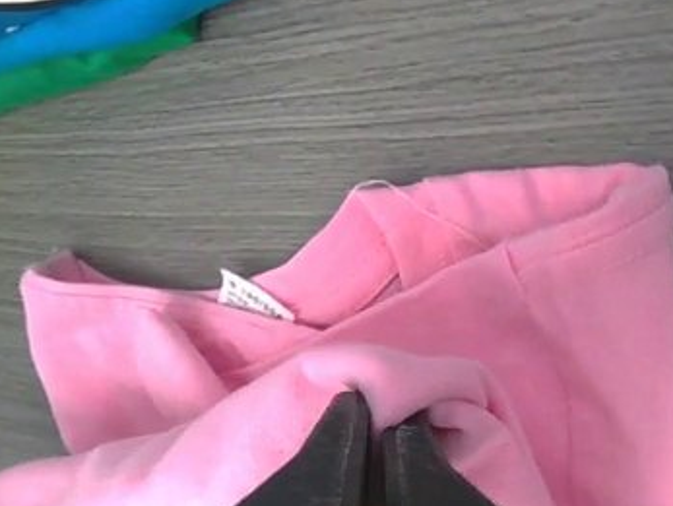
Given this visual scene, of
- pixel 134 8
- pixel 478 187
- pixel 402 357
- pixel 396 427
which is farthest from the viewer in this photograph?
pixel 134 8

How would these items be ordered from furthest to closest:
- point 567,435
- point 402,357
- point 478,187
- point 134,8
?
point 134,8 > point 478,187 > point 567,435 > point 402,357

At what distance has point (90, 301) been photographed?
276 millimetres

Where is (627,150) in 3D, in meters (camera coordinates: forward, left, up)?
(0.188, -0.073, 0.026)

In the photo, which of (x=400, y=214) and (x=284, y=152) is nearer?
(x=400, y=214)

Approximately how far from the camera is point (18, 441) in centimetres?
33.2

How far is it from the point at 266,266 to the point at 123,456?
0.255 feet

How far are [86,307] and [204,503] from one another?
12.8cm

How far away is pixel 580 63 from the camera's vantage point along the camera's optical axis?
0.195 meters

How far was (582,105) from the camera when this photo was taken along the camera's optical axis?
0.195 meters

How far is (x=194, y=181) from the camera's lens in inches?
10.66

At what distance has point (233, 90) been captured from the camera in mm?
260

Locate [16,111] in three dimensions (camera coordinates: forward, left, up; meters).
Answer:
(0.325, 0.130, 0.057)

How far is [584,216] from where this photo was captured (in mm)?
182

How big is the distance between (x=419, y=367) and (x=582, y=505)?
0.070 m

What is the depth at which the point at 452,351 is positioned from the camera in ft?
0.642

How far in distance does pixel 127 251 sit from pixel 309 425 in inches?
6.25

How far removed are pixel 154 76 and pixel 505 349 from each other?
6.49 inches

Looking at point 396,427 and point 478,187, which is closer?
point 396,427

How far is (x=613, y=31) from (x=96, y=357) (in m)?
0.199

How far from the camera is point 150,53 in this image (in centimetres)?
26.8

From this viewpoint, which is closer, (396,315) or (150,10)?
(396,315)

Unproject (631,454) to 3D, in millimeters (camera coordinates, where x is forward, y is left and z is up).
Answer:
(175, -71, -49)
